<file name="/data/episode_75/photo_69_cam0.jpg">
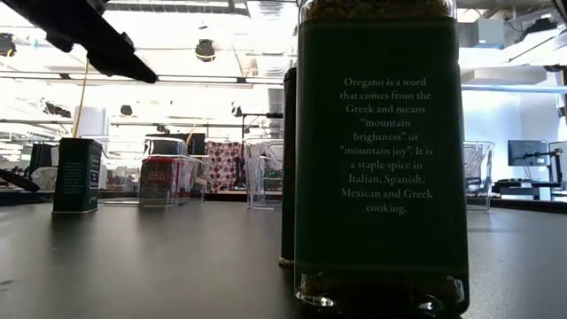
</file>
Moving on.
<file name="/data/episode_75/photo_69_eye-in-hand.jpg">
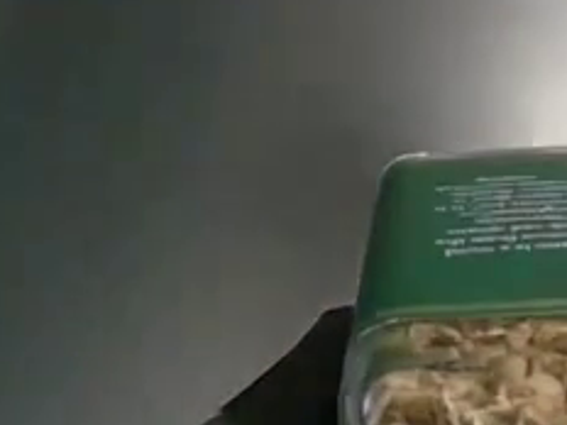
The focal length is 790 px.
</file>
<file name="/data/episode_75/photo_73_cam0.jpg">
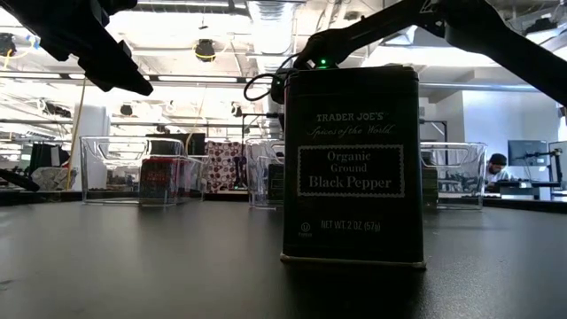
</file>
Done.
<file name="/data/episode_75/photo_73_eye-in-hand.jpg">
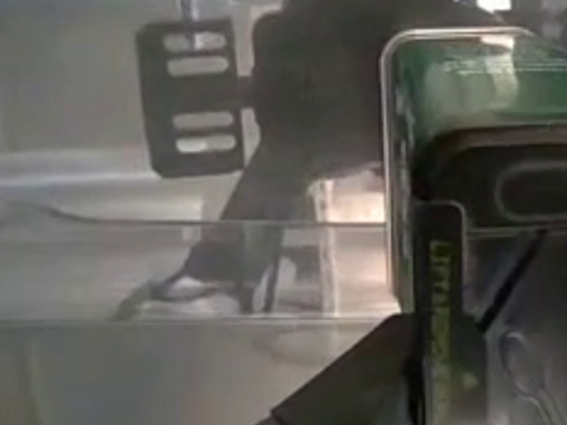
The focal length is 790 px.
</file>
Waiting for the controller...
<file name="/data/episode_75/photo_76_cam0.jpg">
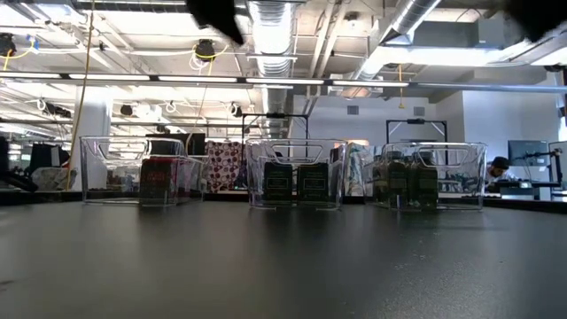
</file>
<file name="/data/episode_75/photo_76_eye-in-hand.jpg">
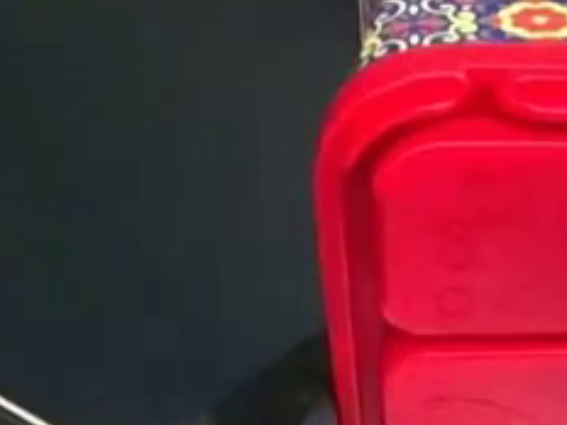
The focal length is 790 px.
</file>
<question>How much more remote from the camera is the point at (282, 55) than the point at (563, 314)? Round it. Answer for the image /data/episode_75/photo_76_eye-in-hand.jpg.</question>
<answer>11 centimeters</answer>
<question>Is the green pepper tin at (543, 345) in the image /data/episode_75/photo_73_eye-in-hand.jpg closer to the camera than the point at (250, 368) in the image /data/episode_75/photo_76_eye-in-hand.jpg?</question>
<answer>yes</answer>
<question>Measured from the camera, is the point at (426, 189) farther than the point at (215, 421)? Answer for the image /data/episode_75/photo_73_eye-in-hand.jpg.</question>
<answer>no</answer>
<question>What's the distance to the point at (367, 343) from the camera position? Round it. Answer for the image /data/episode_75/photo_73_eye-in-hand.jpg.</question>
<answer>10 centimeters</answer>
